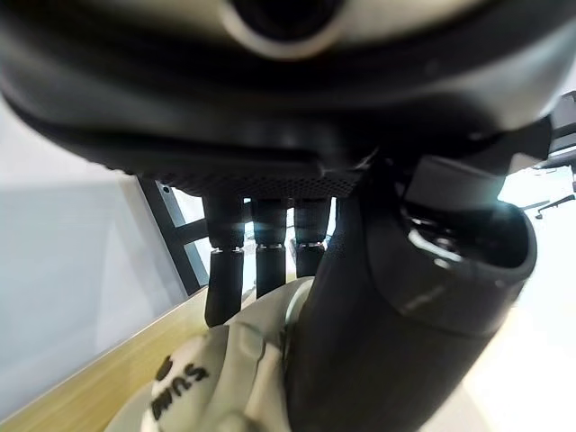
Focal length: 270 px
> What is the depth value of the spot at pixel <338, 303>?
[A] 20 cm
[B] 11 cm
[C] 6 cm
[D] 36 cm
C
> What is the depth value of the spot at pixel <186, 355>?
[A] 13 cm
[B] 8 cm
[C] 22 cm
B
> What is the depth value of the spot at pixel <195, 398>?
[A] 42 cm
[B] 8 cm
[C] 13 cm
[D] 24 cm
B
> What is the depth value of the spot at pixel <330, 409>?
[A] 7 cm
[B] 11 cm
A
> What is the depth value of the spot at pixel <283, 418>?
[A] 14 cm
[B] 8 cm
B
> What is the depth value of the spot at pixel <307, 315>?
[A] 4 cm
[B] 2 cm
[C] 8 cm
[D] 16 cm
C
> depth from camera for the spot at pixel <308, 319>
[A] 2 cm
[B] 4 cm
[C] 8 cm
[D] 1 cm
C
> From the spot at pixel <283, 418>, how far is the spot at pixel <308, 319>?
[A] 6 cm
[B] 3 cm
B
